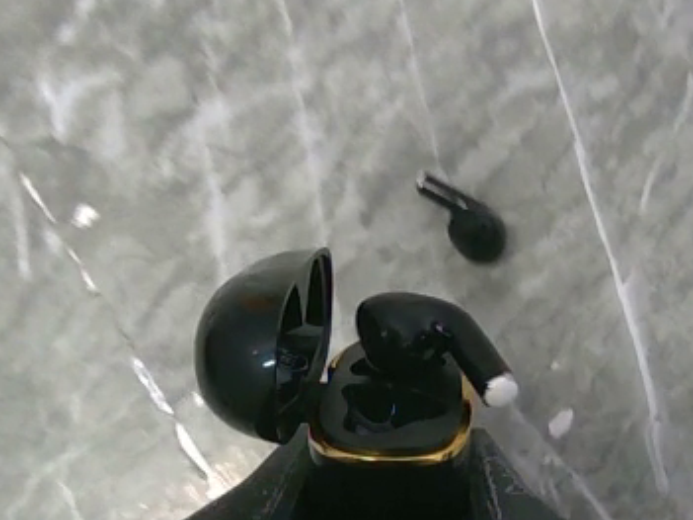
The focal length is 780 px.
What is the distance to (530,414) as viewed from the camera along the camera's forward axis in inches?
7.86

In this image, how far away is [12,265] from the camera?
0.734ft

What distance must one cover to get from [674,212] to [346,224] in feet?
0.303

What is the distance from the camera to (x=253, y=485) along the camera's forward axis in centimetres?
10.9

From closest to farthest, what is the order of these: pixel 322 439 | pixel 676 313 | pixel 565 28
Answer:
1. pixel 322 439
2. pixel 676 313
3. pixel 565 28

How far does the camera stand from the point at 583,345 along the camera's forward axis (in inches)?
8.01

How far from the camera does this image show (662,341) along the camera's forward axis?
20.2 centimetres

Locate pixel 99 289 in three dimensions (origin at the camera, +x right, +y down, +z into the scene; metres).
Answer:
(-0.067, 0.009, 0.220)

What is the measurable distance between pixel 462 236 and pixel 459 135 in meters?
0.033

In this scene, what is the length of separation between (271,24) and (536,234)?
9.9cm

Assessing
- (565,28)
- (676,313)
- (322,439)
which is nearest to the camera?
(322,439)

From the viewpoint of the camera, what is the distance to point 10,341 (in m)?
0.217

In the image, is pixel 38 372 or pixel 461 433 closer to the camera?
pixel 461 433

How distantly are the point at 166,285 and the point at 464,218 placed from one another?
83 mm

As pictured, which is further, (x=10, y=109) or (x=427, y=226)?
(x=10, y=109)

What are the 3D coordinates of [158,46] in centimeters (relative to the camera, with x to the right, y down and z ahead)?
(-5.4, -6.1, 23.9)

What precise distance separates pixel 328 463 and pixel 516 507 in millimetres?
25

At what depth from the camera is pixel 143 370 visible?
212 millimetres

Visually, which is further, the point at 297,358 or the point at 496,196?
the point at 496,196

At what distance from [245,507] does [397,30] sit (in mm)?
170

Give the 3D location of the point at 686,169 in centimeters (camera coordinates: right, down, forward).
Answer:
(9.7, -2.6, 21.5)

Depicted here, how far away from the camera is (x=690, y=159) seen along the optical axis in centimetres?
21.6

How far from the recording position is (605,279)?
208mm
